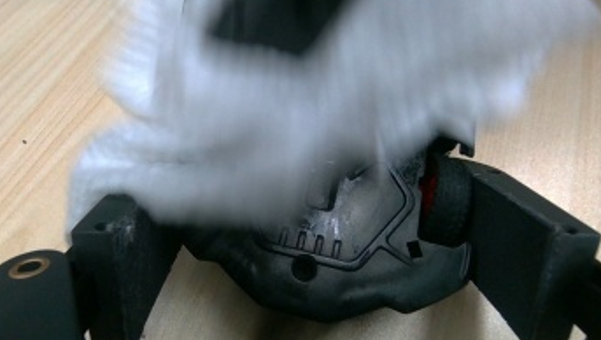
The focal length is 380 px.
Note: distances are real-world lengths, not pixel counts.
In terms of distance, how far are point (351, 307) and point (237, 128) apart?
44 mm

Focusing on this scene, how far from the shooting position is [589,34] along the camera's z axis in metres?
0.138

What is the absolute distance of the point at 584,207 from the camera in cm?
11.0

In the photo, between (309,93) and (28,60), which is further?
(28,60)

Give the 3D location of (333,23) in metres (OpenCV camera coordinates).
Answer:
(0.005, -0.024, 0.061)

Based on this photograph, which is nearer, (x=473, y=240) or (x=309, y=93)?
(x=309, y=93)

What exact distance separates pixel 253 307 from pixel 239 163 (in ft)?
0.167

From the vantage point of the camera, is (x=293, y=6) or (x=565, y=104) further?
(x=565, y=104)

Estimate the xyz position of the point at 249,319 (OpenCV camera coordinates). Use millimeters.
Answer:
(-14, 40, 102)

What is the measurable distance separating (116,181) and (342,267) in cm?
5.0

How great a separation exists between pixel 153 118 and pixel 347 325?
70mm

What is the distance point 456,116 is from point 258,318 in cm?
7.0

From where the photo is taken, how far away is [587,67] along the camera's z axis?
0.431ft

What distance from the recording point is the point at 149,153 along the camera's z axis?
74mm

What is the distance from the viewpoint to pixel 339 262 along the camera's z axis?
0.265 ft

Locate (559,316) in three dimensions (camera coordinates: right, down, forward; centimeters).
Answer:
(4.4, 2.5, 6.8)

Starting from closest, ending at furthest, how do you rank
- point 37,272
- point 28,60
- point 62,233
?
point 37,272
point 62,233
point 28,60

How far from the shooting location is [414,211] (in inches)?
3.32

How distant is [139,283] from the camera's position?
7.1 centimetres

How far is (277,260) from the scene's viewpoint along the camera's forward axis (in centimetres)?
8.1

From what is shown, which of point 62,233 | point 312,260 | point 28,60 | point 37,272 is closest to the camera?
point 37,272

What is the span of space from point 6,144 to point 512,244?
0.535 feet

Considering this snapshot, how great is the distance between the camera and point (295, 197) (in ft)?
0.234
